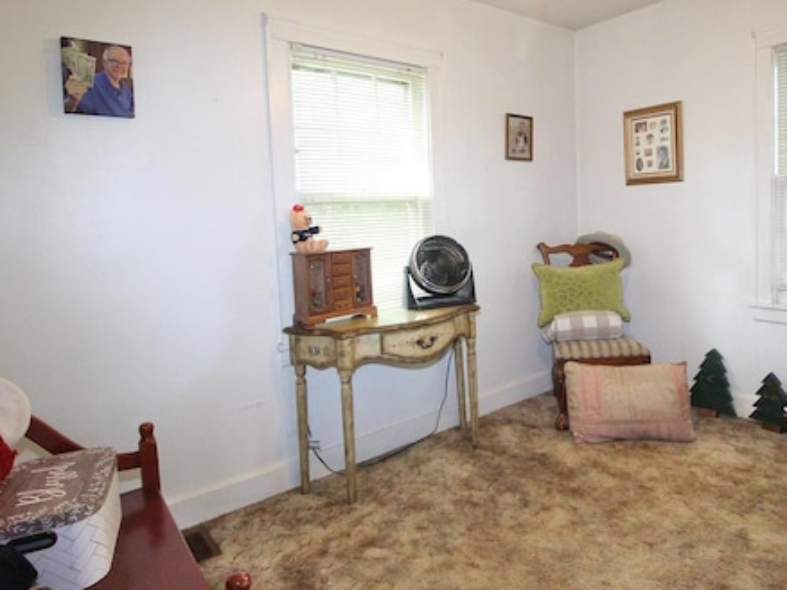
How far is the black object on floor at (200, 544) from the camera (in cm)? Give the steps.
Endpoints: (194, 527), (210, 559)
Actual span ≈ 14.2 cm
Span in pixels = √((210 − 194)² + (559 − 527)²) = 36 px
Focal length ≈ 560 px
Distance = focal length × actual span ÷ span in pixels = 560 × 14.2 ÷ 36 = 220.9 cm
